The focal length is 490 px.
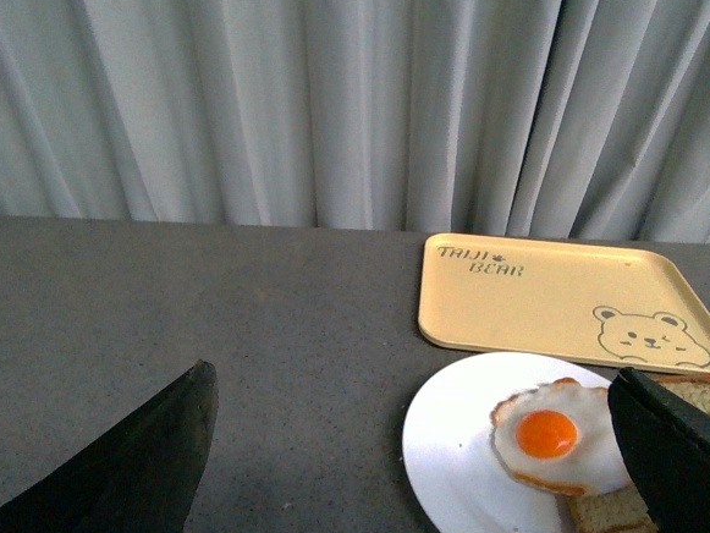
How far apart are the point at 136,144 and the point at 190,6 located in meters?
0.184

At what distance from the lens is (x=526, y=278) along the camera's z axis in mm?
593

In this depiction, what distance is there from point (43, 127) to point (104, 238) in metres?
0.162

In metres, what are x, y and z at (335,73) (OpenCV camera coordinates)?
(-0.023, -0.228, 0.581)

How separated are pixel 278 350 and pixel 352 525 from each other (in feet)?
0.650

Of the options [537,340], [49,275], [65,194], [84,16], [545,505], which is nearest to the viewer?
[545,505]

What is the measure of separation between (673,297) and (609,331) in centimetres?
12.2

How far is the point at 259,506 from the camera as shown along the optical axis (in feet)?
1.106

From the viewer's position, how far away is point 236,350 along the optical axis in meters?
0.485

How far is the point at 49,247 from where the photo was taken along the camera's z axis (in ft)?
2.240

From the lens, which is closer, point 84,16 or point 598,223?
point 84,16

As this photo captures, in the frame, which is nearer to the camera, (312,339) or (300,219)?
(312,339)

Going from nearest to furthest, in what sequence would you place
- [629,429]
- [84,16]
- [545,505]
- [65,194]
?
[629,429], [545,505], [84,16], [65,194]

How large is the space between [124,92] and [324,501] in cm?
52.9

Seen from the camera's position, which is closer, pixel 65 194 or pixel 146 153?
pixel 146 153

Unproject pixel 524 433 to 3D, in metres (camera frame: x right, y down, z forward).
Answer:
(0.128, 0.125, 0.360)

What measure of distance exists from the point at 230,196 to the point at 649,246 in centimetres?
58.8

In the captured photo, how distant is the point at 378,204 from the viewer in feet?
2.287

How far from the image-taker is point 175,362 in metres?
0.471

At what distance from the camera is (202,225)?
737 millimetres

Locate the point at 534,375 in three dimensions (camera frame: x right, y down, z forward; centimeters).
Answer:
(15.6, 9.5, 41.6)

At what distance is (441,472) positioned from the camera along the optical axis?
341 mm

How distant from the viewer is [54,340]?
502mm
